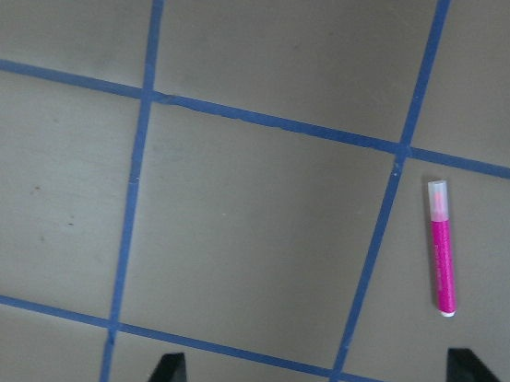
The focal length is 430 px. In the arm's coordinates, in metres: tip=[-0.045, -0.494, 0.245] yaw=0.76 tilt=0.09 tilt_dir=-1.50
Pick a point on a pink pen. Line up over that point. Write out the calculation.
Pink pen: at (437, 188)
Going straight down, the gripper lands at: (309, 220)
Error right in the image ≈ 0.115 m
Error up in the image ≈ 0.030 m
Image right, in the arm's axes = (cos(yaw), sin(yaw)) = (cos(0.76), sin(0.76)) = (0.725, 0.689)
Image up, in the arm's axes = (-sin(yaw), cos(yaw)) = (-0.689, 0.725)
Move = error right × image right + error up × image up = 0.115 × (0.725, 0.689) + 0.030 × (-0.689, 0.725) = (0.063, 0.101) m
New position = tip + move = (-0.045, -0.494) + (0.063, 0.101) = (0.018, -0.393) m
Distance to move = √(0.063² + 0.101²) = 0.119 m
Lined up before moving (within 0.02 m)? 0.119 ≥ 0.02, so no
